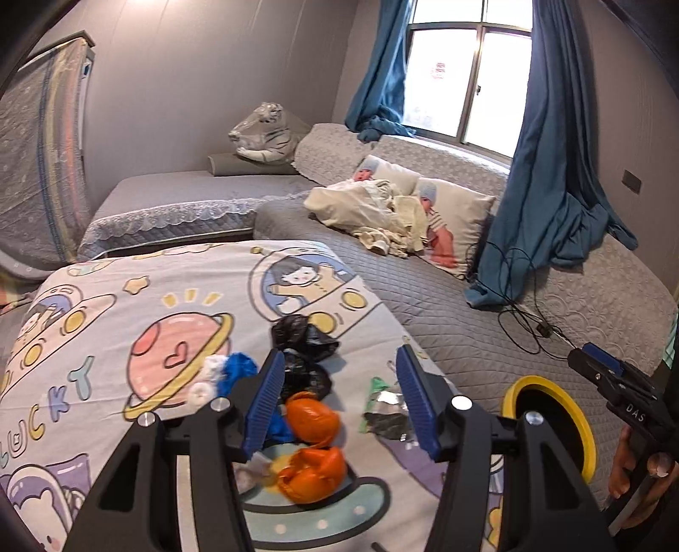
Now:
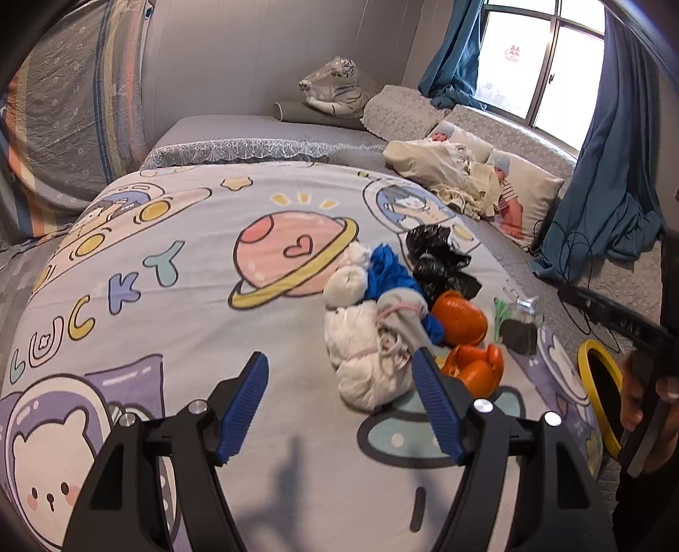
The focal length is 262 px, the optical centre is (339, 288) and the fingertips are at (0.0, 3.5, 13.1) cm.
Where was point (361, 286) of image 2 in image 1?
[208, 401]
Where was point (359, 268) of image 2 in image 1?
[206, 385]
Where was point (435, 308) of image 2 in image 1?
[286, 410]
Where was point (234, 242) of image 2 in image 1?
[128, 355]
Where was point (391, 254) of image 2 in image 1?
[240, 364]
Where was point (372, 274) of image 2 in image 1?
[222, 386]
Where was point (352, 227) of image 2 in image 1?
[227, 324]
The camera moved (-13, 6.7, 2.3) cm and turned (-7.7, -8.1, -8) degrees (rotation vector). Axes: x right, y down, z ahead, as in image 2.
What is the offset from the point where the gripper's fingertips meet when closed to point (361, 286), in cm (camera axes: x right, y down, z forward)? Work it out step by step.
Match in image 1: (208, 401)
Lens distortion: too large to triangulate
Estimated depth ≈ 22.9 cm
Right of the camera = (x - centre x) · depth / focal length = (361 - 339) · 22.9 / 262 = 1.9 cm
Down from the camera = (y - centre y) · depth / focal length = (286 - 288) · 22.9 / 262 = -0.2 cm
Offset = (right, down, depth) - fingertips = (1.9, -0.2, 22.9) - (0.0, 3.5, 13.1) = (1.9, -3.7, 9.8) cm
Between the fingers? no
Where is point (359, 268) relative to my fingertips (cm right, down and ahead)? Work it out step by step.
Match in image 1: (206, 385)
Lens distortion: too large to triangulate
Estimated depth ≈ 23.6 cm
Right of the camera = (x - centre x) · depth / focal length = (359 - 339) · 23.6 / 262 = 1.8 cm
Down from the camera = (y - centre y) · depth / focal length = (268 - 288) · 23.6 / 262 = -1.8 cm
Offset = (right, down, depth) - fingertips = (1.8, -1.8, 23.6) - (0.0, 3.5, 13.1) = (1.8, -5.3, 10.5) cm
Between the fingers? no
